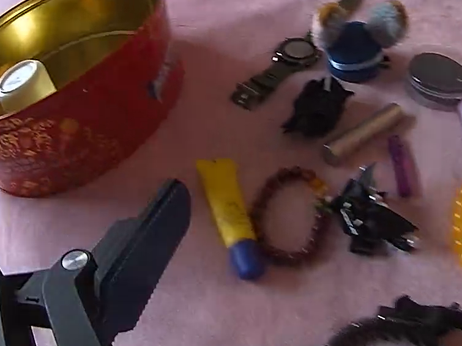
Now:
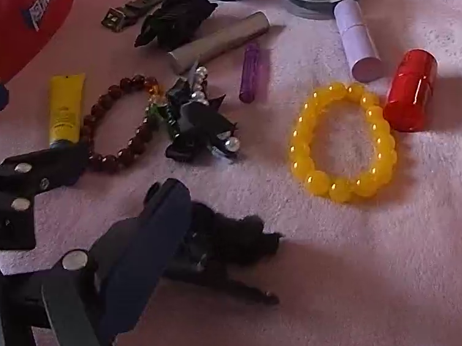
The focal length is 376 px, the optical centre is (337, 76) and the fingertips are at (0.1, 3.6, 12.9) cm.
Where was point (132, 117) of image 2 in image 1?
[300, 211]
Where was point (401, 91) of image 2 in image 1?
out of view
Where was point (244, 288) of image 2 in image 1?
out of view
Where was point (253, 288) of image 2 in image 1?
out of view
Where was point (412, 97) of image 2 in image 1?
out of view
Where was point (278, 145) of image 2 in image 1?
[442, 238]
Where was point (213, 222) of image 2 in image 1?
[419, 309]
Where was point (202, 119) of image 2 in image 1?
[386, 222]
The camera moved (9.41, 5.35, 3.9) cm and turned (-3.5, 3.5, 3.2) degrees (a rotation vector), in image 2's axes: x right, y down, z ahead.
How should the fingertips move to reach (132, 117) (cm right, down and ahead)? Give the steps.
Match in image 1: (300, 211)
Lens distortion: too large to triangulate
Depth by eye ≈ 21.1 cm
Right of the camera ≈ -13.0 cm
Down from the camera ≈ 2.6 cm
Offset = (right, down, depth) - fingertips = (-13.0, 2.6, 21.1) - (0.1, 3.6, 12.9) = (-13.1, -1.0, 8.2) cm
Between the fingers? no
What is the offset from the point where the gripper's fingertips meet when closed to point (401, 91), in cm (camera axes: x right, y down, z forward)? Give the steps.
Match in image 1: out of view, so can't triangulate
Depth by eye ≈ 21.3 cm
Right of the camera = (x - centre x) · depth / focal length = (401 - 337) · 21.3 / 376 = 3.6 cm
Down from the camera = (y - centre y) · depth / focal length = (91 - 76) · 21.3 / 376 = 0.8 cm
Offset = (right, down, depth) - fingertips = (3.6, 0.8, 21.3) - (0.1, 3.6, 12.9) = (3.5, -2.8, 8.4) cm
Between the fingers? no
